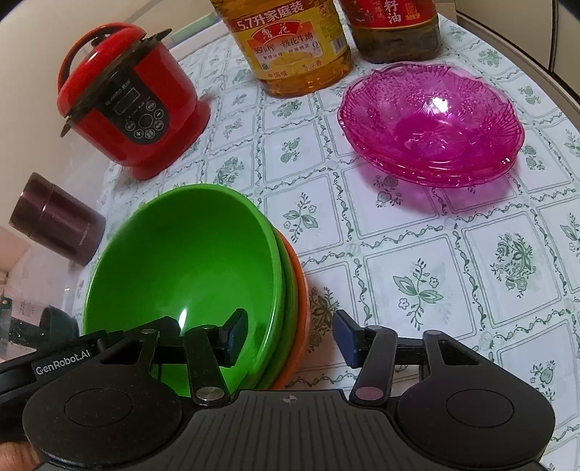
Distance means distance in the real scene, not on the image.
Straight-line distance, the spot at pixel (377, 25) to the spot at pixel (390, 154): 25.5 centimetres.
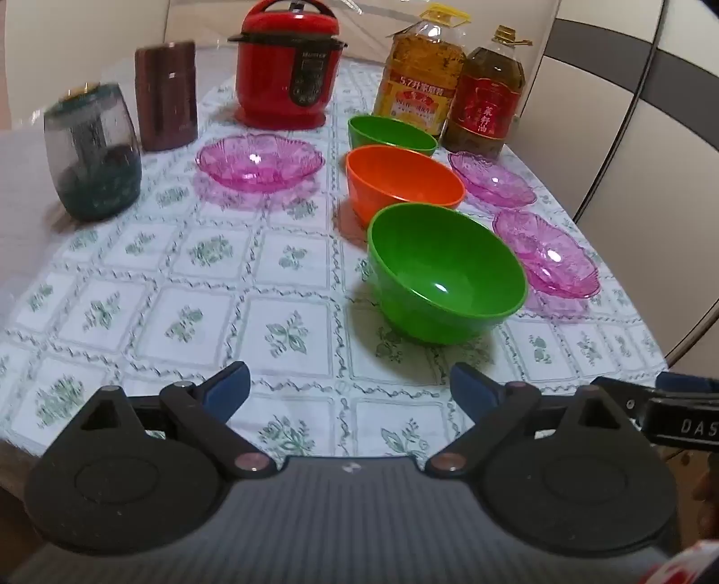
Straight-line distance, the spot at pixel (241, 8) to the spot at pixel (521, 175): 172.2 centimetres.
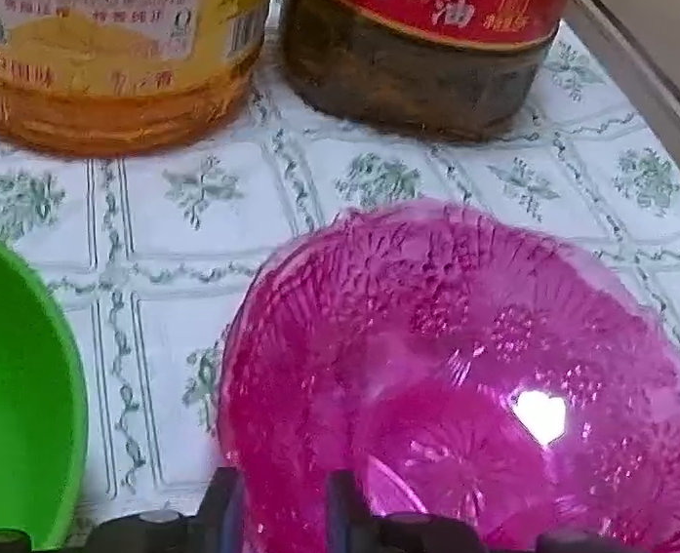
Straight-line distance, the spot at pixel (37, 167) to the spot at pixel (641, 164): 34.0 centimetres.
